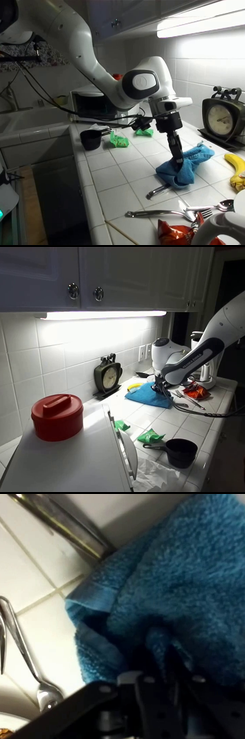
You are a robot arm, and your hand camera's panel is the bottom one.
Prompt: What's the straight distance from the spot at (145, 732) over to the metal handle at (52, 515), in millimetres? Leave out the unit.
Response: 130

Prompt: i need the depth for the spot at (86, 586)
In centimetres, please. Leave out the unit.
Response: 16.9

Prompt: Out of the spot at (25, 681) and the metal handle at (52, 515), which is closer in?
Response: metal handle at (52, 515)

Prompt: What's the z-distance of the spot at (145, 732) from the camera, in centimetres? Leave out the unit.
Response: 8.9

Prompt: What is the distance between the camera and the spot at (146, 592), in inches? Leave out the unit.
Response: 6.3

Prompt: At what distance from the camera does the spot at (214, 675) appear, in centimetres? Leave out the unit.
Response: 15.3

